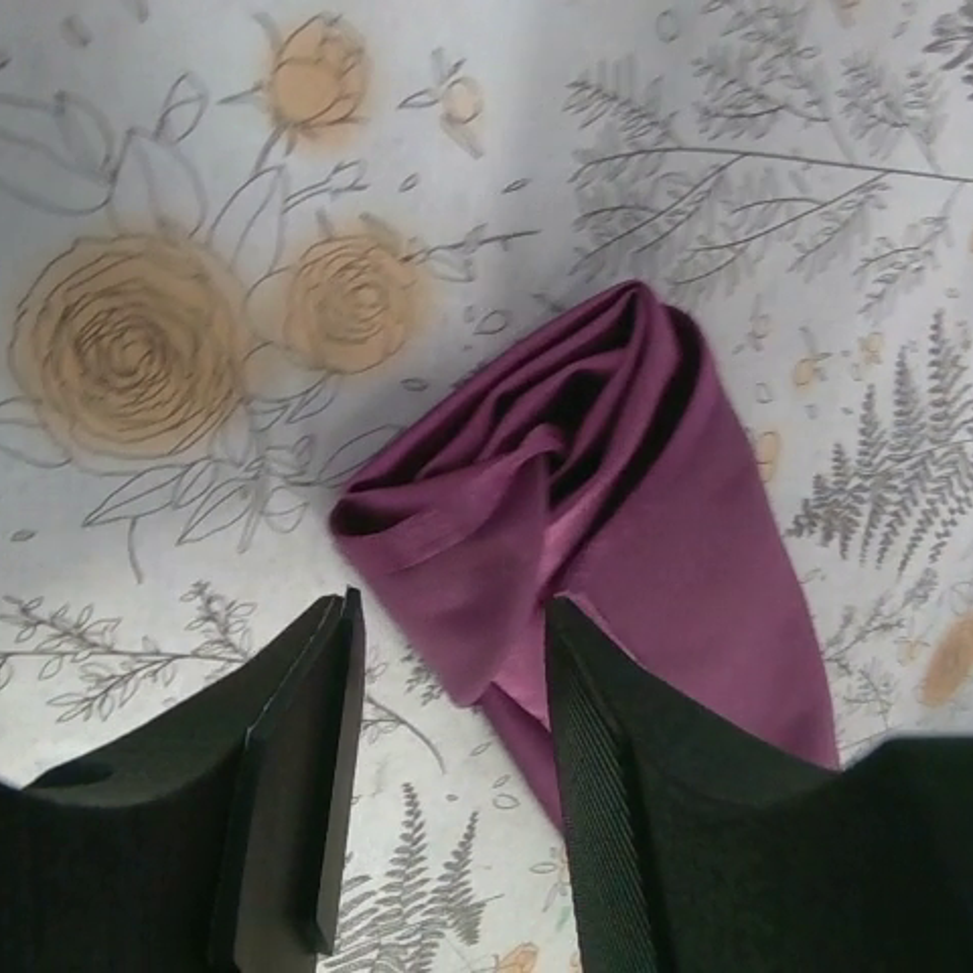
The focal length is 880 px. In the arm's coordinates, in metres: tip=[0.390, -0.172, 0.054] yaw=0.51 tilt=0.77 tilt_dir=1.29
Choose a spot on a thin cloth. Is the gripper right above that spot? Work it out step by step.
Thin cloth: pixel (566, 485)
Going straight down, the gripper lands at: (390, 565)
Error right in the picture ≈ 0.037 m
Error up in the picture ≈ 0.010 m
Picture right, in the arm's axes = (cos(yaw), sin(yaw)) = (cos(0.51), sin(0.51)) = (0.873, 0.488)
Picture up, in the arm's axes = (-sin(yaw), cos(yaw)) = (-0.488, 0.873)
Move = error right · picture right + error up · picture up = 0.037 · (0.873, 0.488) + 0.010 · (-0.488, 0.873) = (0.027, 0.027) m
Goal = tip + move = (0.390, -0.172) + (0.027, 0.027) = (0.417, -0.145) m
Distance to move = √(0.027² + 0.027²) = 0.038 m
Lined up (within 0.02 m)? 0.038 ≥ 0.02, so no
